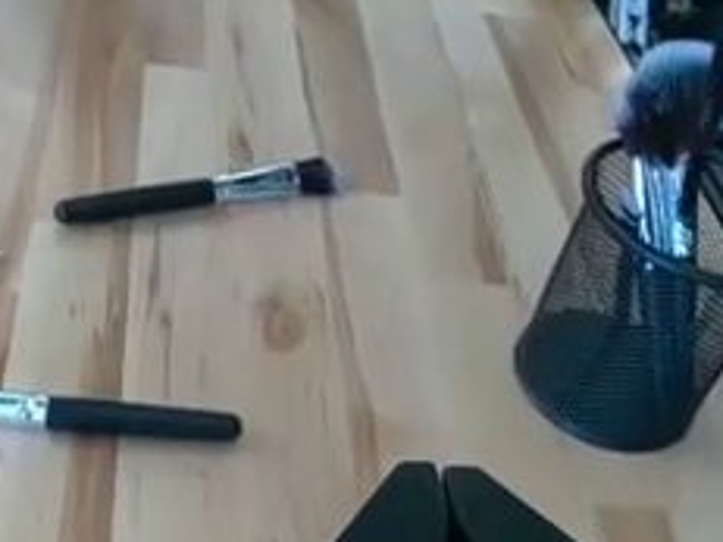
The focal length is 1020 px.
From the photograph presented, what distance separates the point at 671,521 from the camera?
392mm

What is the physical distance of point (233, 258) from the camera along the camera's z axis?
460mm

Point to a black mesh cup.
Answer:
(643, 321)

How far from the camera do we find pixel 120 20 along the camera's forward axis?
60.1 centimetres

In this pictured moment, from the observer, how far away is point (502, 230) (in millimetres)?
516

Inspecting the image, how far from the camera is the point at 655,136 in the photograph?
39.2 centimetres

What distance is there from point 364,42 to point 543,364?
290 mm

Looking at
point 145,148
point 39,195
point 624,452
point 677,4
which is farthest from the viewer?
point 677,4

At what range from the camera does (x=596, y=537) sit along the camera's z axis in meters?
0.379

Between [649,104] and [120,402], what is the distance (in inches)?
8.97

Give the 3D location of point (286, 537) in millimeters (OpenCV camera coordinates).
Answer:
(-26, 94, 353)

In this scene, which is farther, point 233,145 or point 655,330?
point 233,145

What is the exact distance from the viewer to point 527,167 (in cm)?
56.5

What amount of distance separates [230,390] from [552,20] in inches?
16.74

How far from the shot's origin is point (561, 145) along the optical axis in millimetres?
589

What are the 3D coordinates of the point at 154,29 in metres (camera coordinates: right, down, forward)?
(-0.120, -0.139, 0.599)

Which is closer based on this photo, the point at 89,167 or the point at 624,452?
the point at 624,452

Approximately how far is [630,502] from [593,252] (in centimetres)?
10.1
